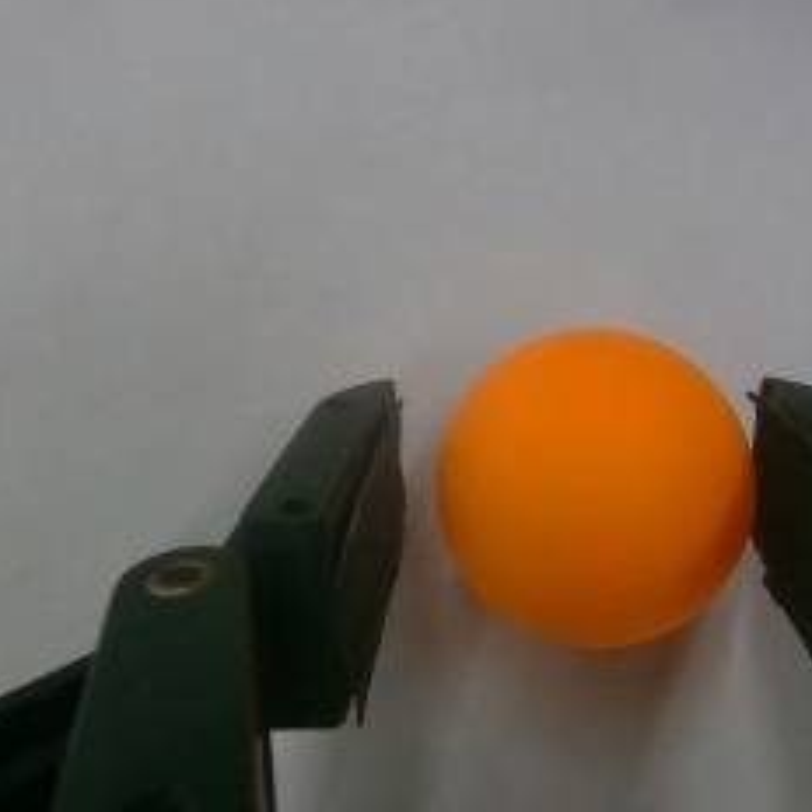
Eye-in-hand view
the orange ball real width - 3.5 cm
